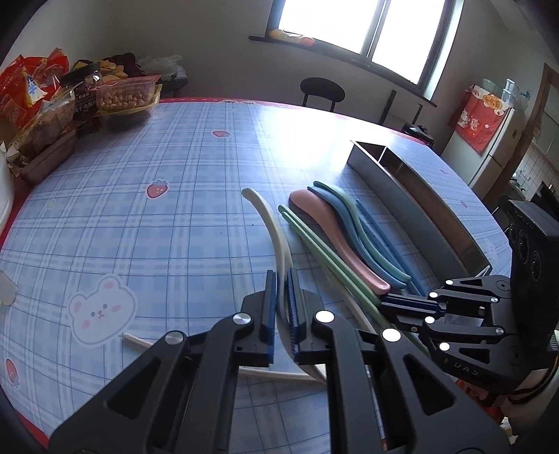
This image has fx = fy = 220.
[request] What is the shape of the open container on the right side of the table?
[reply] Rectangular
[request] Where along the depth axis is the spot at (x=271, y=224), counting from the camera? In millimetres, please.
[reply] 137
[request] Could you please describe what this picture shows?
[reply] A black gripper is positioned over a table with a blue checked cloth, on which lie several colourful utensils and an open grey container, with packaged food at the far left corner.
[request] What distance separates the spot at (x=271, y=224) from the black stool at (x=323, y=91)? In millimetres, please.
[reply] 1126
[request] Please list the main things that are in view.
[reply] Table, tablecloth, colourful utensils, grey container, food containers, stool, window, black gripper
[request] Is the separation between the black stool at (x=323, y=91) and the camera under 400 mm?
[reply] No.
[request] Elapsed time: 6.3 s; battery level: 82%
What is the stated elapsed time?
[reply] 6.3 s
